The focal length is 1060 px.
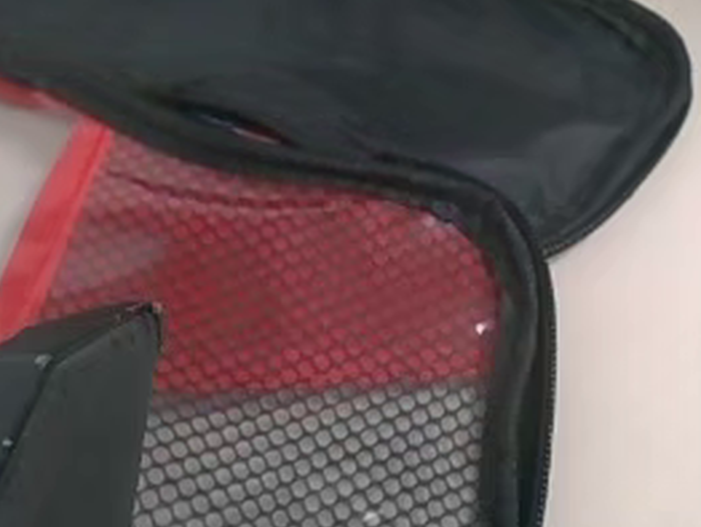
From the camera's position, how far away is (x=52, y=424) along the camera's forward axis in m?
0.076

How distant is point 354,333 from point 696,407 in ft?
0.252

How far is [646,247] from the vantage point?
257mm

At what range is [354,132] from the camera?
0.882 feet

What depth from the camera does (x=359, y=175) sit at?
24.0 centimetres

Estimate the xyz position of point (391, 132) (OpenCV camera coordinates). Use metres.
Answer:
(0.011, -0.034, 0.275)

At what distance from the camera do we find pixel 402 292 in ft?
0.741

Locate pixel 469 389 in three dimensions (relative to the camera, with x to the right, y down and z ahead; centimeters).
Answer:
(2.4, 2.5, 21.2)

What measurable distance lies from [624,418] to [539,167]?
7.6 cm

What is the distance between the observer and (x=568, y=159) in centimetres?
27.3

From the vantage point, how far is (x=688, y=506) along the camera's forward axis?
0.209 metres

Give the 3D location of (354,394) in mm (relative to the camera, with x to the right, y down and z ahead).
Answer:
(1, 26, 208)

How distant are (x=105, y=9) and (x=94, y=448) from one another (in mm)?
235

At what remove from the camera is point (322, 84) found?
0.940ft

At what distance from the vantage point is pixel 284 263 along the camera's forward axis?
0.229m

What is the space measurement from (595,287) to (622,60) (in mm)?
84

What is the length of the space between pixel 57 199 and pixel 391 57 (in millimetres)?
105

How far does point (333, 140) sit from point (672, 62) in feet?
0.348
